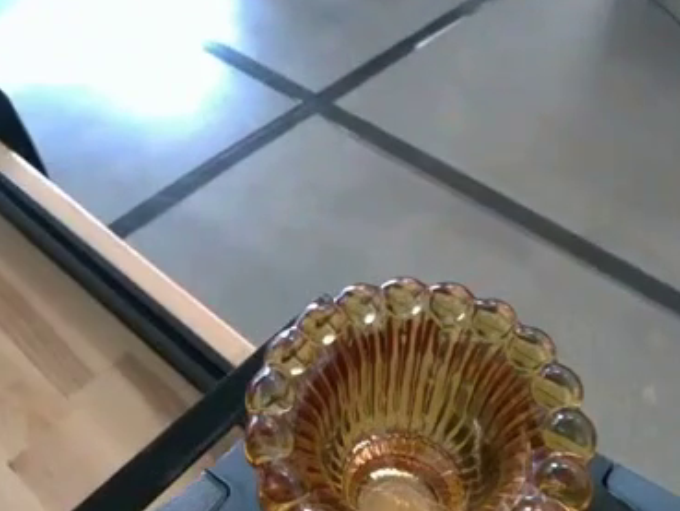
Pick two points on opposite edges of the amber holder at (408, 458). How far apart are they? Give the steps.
Physical span ≈ 3.8 cm
Edges: (255, 468), (588, 468)
Apparent span = 588 − 255 = 333 px
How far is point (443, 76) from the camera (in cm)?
203.8
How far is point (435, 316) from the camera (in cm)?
7.7
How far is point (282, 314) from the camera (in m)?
1.44
